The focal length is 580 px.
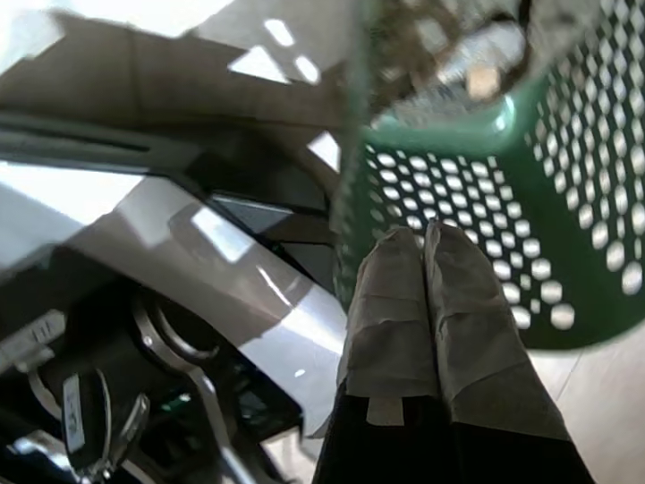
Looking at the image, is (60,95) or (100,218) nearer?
(100,218)

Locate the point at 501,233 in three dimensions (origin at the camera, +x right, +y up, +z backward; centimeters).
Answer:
(18.1, 0.9, -57.9)

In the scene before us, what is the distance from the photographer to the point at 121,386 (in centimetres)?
60.8

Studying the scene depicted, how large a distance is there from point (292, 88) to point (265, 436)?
395 millimetres

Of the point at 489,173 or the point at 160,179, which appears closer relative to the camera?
the point at 160,179

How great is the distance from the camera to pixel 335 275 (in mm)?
494

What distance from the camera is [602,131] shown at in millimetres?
526

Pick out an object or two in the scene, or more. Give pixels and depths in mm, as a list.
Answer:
- clothes (461,24): 522 mm
- laundry basket (603,212): 519 mm

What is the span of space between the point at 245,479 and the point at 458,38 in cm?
51.8

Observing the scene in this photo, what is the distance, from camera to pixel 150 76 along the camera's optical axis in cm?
64.3

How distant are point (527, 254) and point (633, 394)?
0.622 meters

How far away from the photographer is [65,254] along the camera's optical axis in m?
0.470

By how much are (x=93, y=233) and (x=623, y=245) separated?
17.29 inches

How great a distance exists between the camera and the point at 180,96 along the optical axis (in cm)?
65.5

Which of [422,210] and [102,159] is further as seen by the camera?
[422,210]

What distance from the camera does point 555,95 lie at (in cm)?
61.1

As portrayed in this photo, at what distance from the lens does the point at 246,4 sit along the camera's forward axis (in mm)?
604

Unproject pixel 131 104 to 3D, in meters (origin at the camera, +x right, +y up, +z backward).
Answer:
(-0.208, 0.151, -0.660)
